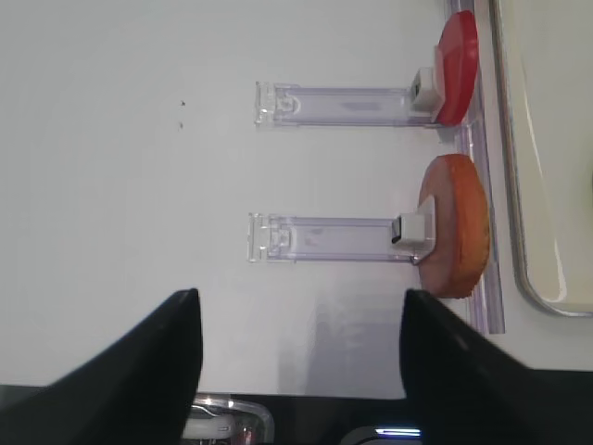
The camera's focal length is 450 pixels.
The surface at (503, 29) has a depth from the camera of 39.8 cm.
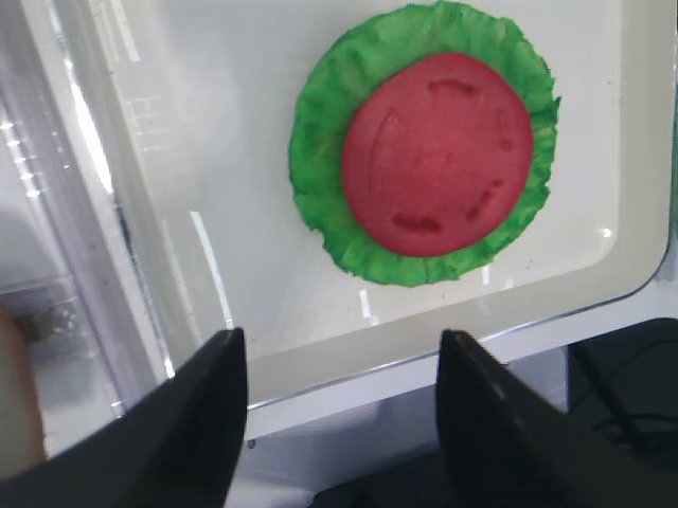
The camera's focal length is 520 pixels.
The surface at (271, 180) has a depth from the camera of 22.6 cm.
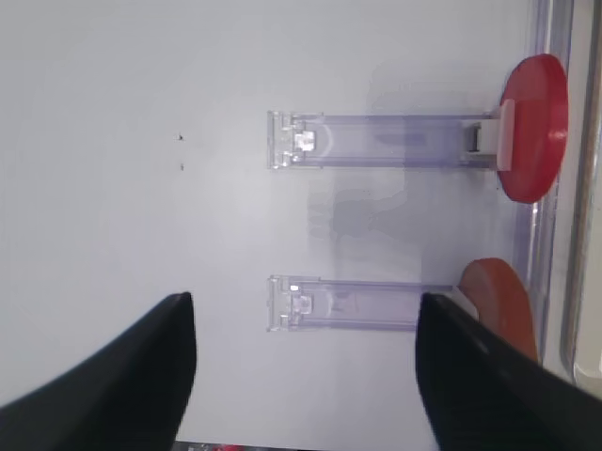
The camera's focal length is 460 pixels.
The surface at (356, 161) has a depth from the camera of 31.1 cm.
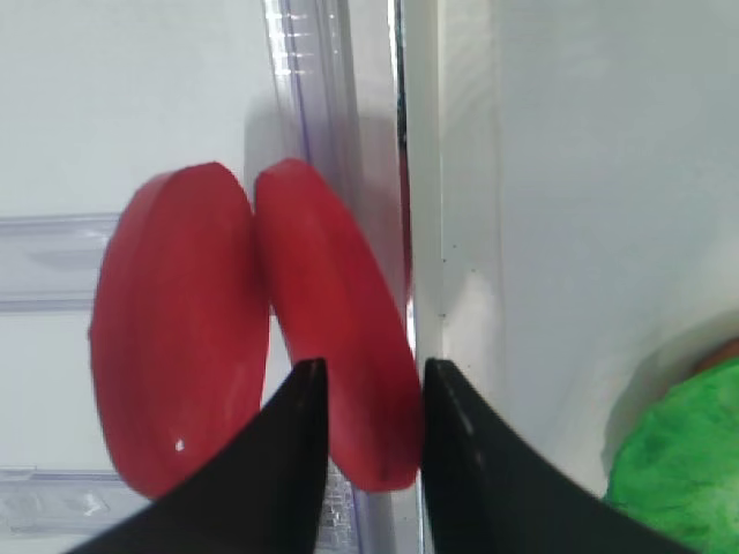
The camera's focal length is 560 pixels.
The surface at (71, 32) has a depth from the camera of 15.9 cm.
